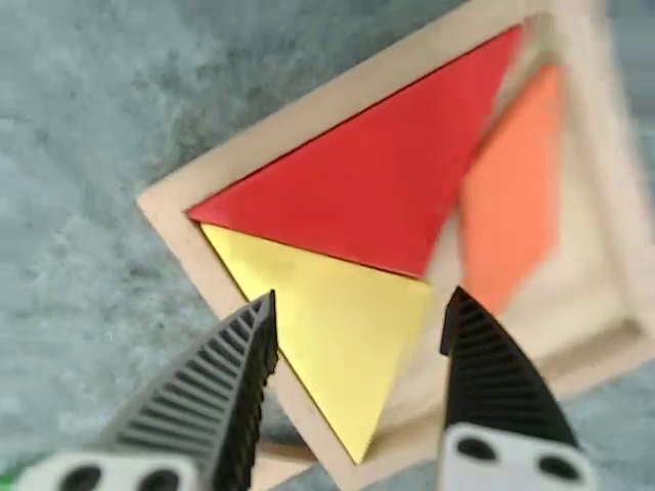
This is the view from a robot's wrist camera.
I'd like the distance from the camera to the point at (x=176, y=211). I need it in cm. Approximately 12.1 centimetres
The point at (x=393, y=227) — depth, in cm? Approximately 11.9 centimetres
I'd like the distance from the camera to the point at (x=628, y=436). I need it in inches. Approximately 5.8 inches
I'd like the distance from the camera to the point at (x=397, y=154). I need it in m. Approximately 0.111 metres
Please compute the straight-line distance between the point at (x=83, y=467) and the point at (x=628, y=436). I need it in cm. Approximately 15.6 centimetres
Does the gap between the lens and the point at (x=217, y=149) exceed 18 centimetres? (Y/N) N
